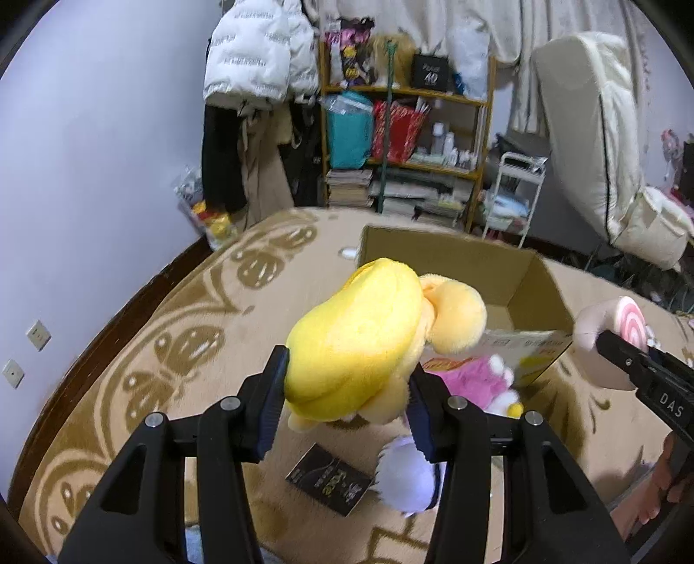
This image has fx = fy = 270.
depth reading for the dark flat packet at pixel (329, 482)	7.2 inches
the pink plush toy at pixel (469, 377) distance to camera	8.0 inches
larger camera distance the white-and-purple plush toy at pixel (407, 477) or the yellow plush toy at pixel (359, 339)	the white-and-purple plush toy
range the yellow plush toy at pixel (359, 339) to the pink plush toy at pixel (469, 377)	6.5 inches
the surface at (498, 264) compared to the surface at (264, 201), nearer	the surface at (498, 264)
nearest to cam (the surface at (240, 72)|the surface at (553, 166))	the surface at (240, 72)
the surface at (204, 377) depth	10.7 inches
